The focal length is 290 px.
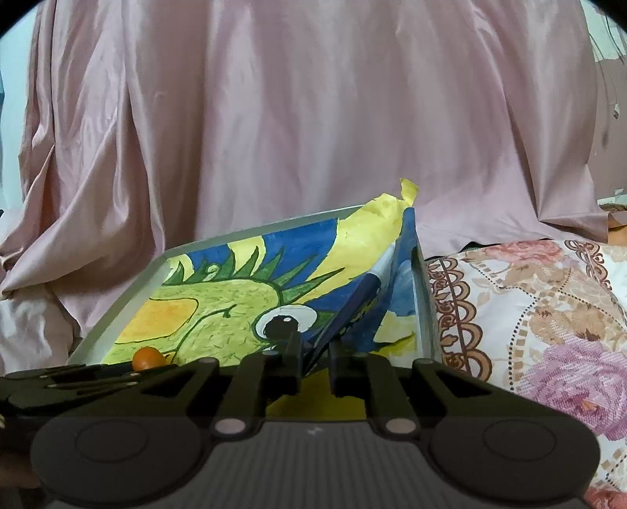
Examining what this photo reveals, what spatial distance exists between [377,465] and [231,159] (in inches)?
17.53

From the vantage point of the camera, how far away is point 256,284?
301 mm

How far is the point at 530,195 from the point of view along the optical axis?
1.169 ft

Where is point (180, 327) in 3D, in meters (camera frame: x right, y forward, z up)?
(-0.141, 0.276, -0.056)

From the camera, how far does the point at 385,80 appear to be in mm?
308

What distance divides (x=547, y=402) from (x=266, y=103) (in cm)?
44.8

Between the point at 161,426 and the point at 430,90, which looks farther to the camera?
the point at 430,90

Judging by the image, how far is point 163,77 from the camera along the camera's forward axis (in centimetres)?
30.5

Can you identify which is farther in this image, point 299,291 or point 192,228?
point 192,228

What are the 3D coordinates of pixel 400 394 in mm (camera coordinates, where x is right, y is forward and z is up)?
(22, 69, -32)

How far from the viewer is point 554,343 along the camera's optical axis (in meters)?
0.12

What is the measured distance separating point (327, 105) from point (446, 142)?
176 mm

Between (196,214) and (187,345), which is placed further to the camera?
(196,214)

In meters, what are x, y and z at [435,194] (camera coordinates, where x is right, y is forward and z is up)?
(0.178, 0.397, 0.118)

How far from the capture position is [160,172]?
0.35m

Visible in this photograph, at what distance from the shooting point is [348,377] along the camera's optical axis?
0.09 m

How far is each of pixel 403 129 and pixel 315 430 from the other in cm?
39.0

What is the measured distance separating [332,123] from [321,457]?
37.4 cm

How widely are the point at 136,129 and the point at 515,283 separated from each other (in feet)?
1.53

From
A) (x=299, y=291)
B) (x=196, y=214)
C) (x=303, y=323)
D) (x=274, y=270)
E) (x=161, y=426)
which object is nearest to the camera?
(x=161, y=426)

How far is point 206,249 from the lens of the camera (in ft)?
1.30

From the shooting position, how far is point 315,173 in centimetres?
38.3

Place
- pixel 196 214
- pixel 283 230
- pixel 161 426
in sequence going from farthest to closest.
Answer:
1. pixel 196 214
2. pixel 283 230
3. pixel 161 426
